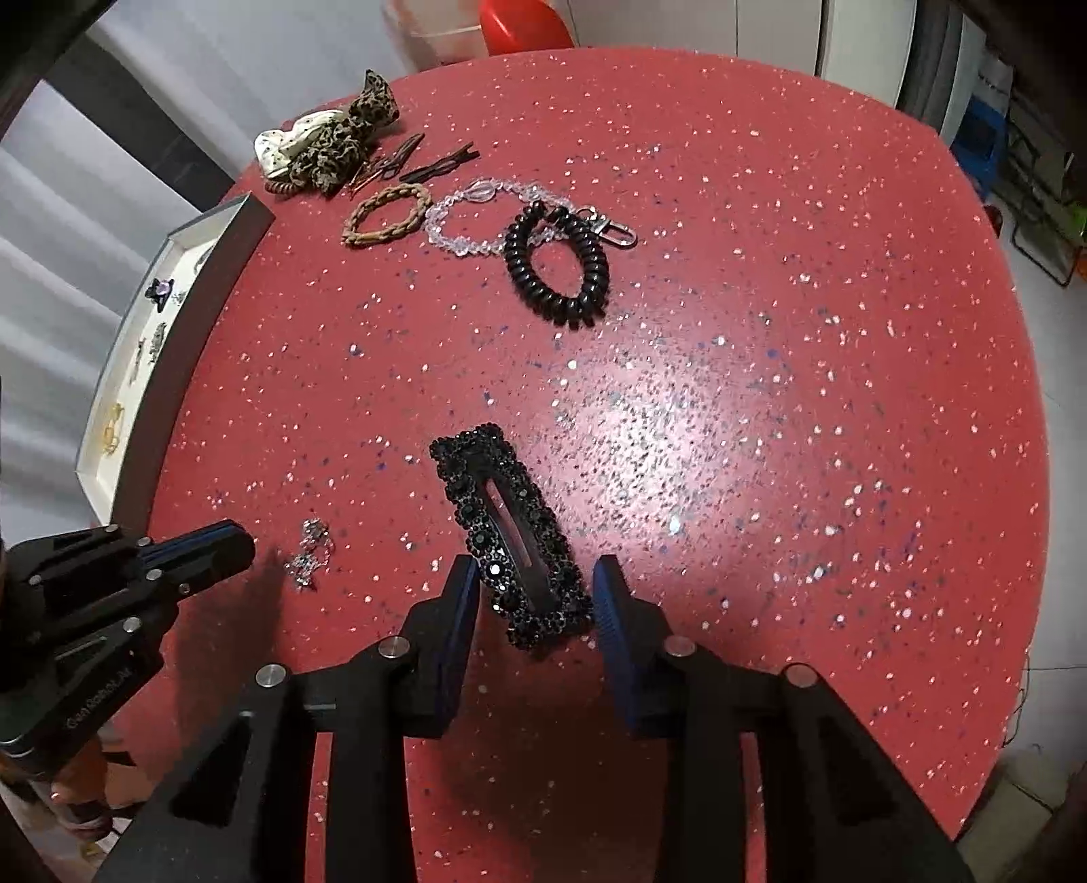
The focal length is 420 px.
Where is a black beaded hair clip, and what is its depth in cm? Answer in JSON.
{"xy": [530, 571], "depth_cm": 13.4}
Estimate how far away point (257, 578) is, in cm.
17.2
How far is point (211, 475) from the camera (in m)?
0.199
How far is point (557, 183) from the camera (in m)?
0.185
